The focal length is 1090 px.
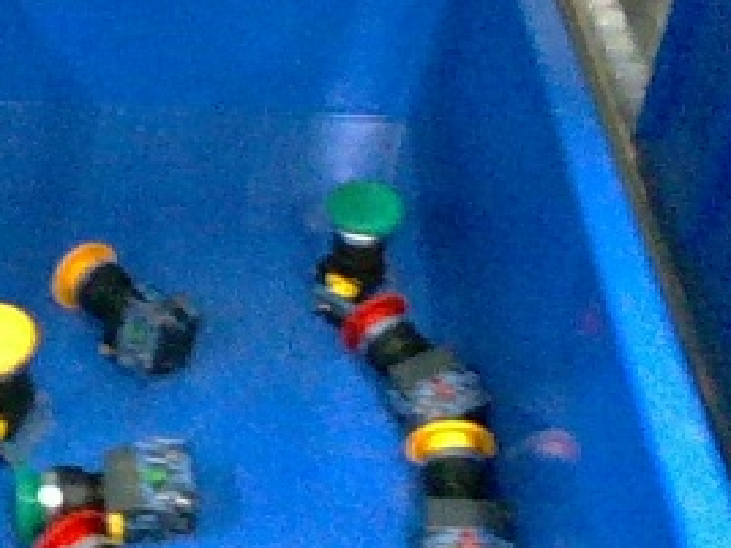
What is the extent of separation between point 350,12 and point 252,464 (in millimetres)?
345

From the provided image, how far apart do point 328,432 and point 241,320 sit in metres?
0.090

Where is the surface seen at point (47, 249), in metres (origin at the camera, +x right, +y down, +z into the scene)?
(-0.186, -0.014, 0.620)

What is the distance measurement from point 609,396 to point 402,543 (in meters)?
0.156

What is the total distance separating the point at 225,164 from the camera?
0.707m

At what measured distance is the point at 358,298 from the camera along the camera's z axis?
0.600 meters

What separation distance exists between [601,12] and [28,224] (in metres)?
0.410

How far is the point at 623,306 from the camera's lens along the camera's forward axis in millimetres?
391

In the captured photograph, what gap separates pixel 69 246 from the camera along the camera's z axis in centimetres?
62.5

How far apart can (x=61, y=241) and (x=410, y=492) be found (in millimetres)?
259

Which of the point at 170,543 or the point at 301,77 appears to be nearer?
the point at 170,543

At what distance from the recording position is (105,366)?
551 millimetres

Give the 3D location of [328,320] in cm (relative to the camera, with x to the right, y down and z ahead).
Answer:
(-2.1, 2.5, 60.0)

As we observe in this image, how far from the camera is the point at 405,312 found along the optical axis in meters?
0.603

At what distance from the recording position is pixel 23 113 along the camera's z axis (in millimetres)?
733

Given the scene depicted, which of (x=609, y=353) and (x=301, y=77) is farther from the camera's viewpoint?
(x=301, y=77)

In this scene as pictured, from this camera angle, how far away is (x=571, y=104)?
48.8 centimetres

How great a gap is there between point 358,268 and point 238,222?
3.98 inches

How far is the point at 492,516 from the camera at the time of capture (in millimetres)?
464

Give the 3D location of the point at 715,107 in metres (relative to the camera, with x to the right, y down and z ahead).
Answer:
(0.183, -0.088, 0.596)
